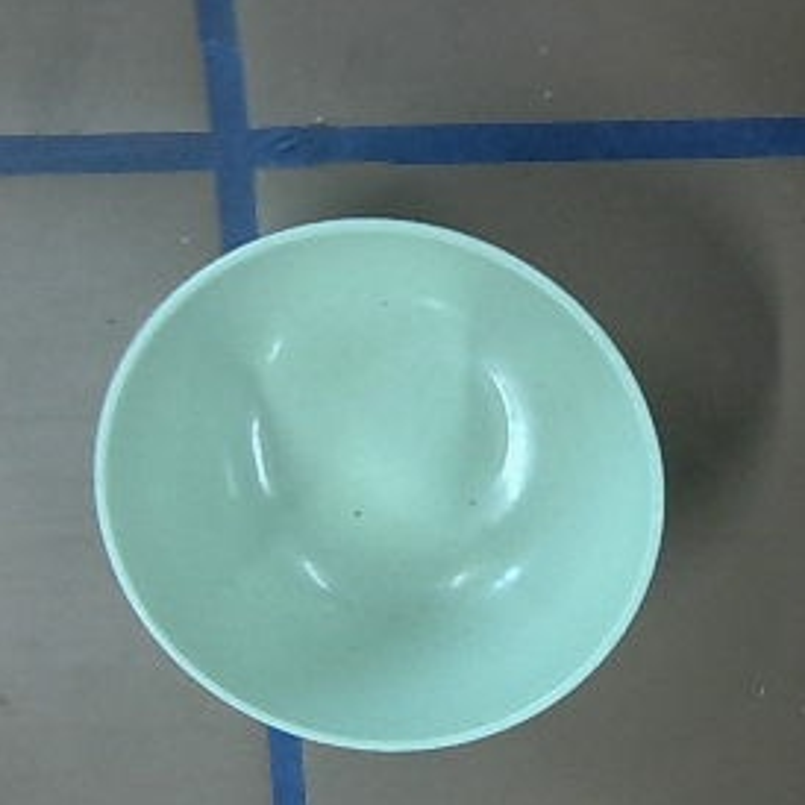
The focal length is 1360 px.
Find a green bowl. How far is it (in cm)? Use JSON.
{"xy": [380, 465], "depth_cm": 37.4}
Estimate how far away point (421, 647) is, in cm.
36.5
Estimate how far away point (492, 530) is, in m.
0.375
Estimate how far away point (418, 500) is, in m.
0.376
